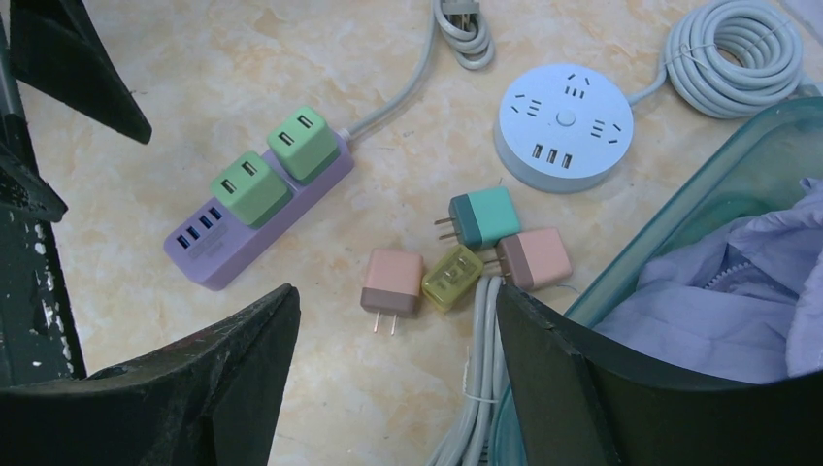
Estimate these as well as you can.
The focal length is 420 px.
Question: If you guide a person facing the camera toward the purple power strip by clock directions, with 12 straight ahead, is it closer to 3 o'clock or 9 o'clock?
Answer: 3 o'clock

Question: If I flick the green plug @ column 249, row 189 sideways toward whichever left-or-right border of the image is closest, does it go right or left?
Answer: Left

Question: If the two vertical halves of the frame changed places, would the green plug be found to the left of the centre line?
Answer: No

Question: To slide the purple power strip toward the centre of the photo, which side of it should I push, right or left?
Answer: Left

